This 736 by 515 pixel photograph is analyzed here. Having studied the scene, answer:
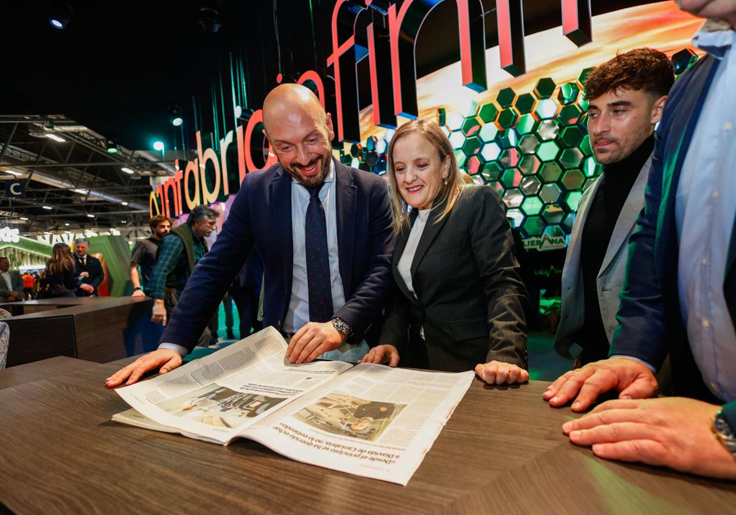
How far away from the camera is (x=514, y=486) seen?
43 centimetres

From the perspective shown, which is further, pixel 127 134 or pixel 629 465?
pixel 127 134

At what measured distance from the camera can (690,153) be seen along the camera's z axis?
0.68 meters

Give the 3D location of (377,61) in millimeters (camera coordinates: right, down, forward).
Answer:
(79, -1591, 3178)

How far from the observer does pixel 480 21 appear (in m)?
2.61

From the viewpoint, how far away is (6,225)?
20.3 m

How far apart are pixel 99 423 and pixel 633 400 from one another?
0.86 m

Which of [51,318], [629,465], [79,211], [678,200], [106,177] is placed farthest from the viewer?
[79,211]

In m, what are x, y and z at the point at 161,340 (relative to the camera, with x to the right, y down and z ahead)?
(-0.60, 0.24, 1.15)

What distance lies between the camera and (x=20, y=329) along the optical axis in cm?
292

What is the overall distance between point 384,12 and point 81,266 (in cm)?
599

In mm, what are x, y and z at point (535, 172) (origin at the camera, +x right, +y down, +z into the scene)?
(1697, -866, 3968)

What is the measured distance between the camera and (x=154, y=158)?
13460mm

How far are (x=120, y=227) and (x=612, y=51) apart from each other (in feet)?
98.4

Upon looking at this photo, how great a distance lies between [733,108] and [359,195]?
1.03 meters

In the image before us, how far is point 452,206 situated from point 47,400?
46.9 inches

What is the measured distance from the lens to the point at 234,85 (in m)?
5.11

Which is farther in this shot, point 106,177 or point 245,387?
point 106,177

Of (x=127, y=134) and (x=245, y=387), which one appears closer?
(x=245, y=387)

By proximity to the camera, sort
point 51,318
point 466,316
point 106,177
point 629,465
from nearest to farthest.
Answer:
1. point 629,465
2. point 466,316
3. point 51,318
4. point 106,177

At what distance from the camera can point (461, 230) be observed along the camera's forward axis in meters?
1.27

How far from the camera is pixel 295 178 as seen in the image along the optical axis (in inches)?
55.8

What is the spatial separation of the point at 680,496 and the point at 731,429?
10 centimetres
